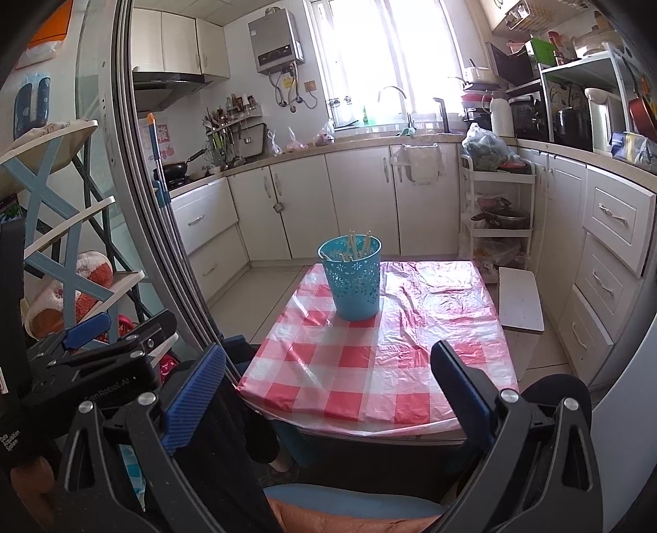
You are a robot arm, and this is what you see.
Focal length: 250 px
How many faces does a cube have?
Six

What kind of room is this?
A kitchen

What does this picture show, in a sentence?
It shows a kitchen with white cabinets and a small table covered in a checked cloth, seen from between black and blue gripper arms.

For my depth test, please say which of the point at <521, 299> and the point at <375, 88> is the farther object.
point at <375, 88>

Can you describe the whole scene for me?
This is a wide-angle view of a kitchen with white cabinets, a long countertop and a bright window above the sink. In the middle is a low table with a red-and-white checked cover and a blue container near its far edge. Black gripper arms with blue pads reach in from the bottom of the view, and shelves stand on both the left and right.

